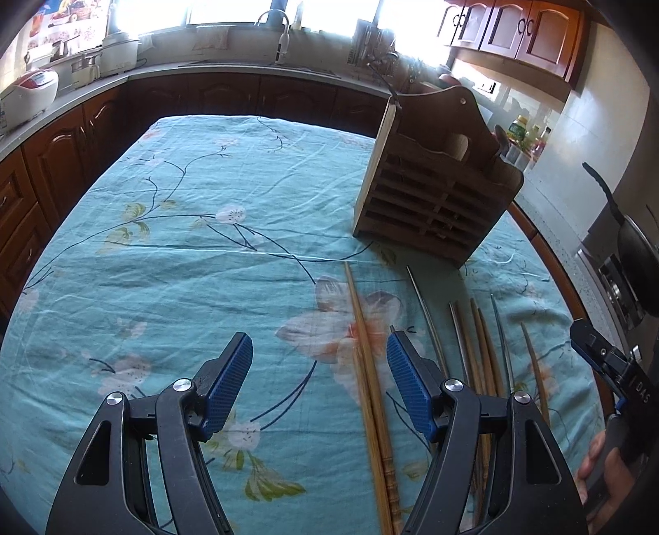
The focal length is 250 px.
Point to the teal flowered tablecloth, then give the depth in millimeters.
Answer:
(185,247), 203 millimeters

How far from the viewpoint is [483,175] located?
7.35 inches

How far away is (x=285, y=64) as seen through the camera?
3.652 ft

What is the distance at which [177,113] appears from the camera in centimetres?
94.0

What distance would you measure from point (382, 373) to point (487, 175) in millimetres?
234

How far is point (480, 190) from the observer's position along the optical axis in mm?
197

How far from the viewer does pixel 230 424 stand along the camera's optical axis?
0.13 meters

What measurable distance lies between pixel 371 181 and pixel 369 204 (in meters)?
0.03

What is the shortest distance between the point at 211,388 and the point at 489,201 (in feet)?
0.87

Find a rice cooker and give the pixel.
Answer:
(29, 89)

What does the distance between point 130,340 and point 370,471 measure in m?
0.18

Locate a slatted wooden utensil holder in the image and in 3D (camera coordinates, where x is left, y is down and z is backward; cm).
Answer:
(437,198), at (-11.3, -6.8, -21.5)

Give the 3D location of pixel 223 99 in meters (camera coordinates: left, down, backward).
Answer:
(0.435, -0.795, -0.934)

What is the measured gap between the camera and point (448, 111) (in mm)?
198

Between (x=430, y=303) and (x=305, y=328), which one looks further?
(x=430, y=303)

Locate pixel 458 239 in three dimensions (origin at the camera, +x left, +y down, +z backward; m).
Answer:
(-0.153, -0.033, -0.245)

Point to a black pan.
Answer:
(634,251)

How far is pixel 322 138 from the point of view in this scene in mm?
424

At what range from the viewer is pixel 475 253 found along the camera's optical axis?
301mm

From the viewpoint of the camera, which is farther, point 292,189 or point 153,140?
point 153,140

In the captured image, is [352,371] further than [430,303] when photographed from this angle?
No
